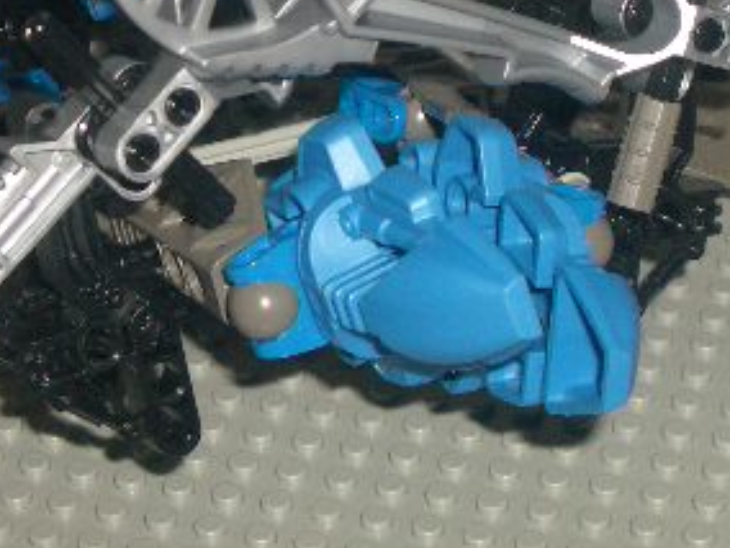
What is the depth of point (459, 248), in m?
0.424
